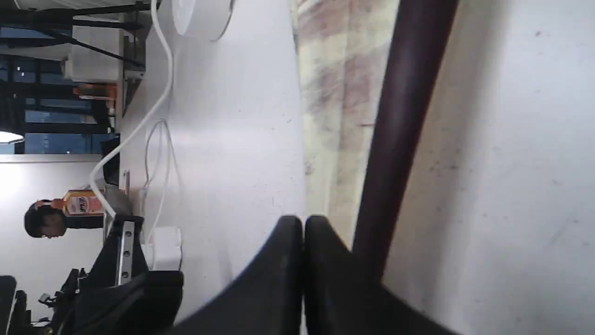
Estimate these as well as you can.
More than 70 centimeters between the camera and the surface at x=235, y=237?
nope
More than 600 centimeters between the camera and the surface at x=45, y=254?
nope
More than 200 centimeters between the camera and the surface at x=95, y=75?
yep
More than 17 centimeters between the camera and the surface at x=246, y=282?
nope
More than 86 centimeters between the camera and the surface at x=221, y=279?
nope
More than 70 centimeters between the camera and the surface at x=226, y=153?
nope
